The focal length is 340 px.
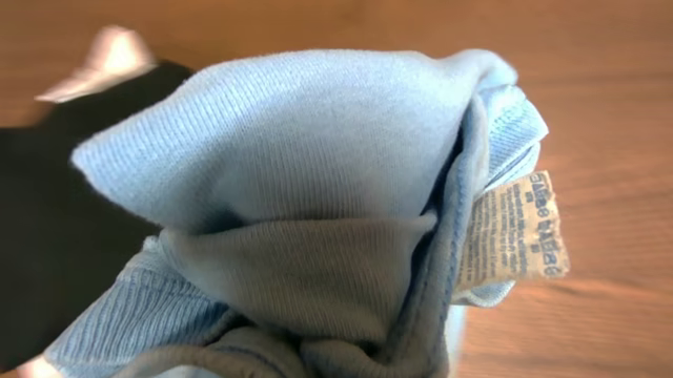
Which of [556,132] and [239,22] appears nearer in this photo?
[556,132]

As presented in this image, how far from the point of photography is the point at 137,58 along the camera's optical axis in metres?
0.422

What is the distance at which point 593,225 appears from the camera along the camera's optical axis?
0.333 metres

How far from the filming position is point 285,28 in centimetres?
41.2

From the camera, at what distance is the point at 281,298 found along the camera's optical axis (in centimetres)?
7.9

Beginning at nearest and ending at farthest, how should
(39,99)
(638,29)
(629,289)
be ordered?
(629,289), (638,29), (39,99)

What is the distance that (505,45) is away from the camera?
14.69 inches

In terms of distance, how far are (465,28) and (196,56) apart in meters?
0.323

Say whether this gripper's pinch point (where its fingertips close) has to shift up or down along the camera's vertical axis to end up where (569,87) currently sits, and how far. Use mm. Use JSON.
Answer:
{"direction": "up", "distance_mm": 142}

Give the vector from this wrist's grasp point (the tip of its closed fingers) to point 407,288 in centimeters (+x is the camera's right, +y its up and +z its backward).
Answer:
(1.9, 0.9, 0.9)

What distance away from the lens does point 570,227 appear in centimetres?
33.6

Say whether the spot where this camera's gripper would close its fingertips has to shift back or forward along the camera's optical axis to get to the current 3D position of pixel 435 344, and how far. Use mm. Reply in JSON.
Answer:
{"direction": "back", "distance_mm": 29}

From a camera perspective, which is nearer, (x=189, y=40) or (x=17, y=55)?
(x=189, y=40)

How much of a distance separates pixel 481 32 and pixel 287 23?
225 mm

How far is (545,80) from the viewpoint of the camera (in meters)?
0.361

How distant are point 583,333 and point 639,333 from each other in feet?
0.159

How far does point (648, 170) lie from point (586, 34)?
0.157m

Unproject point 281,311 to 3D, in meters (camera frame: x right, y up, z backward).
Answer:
(-0.013, -0.028, -0.078)

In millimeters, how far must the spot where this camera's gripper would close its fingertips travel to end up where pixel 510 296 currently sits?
300

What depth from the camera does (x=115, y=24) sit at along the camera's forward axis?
0.447m

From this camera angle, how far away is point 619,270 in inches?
12.75

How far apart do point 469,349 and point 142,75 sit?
47.6cm

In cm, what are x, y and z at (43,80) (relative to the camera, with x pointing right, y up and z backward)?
(-38.9, 14.6, -44.8)

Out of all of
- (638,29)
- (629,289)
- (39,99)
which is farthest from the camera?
(39,99)

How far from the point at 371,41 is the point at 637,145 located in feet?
0.973

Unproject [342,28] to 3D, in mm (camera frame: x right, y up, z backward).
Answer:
(5, 191, -402)
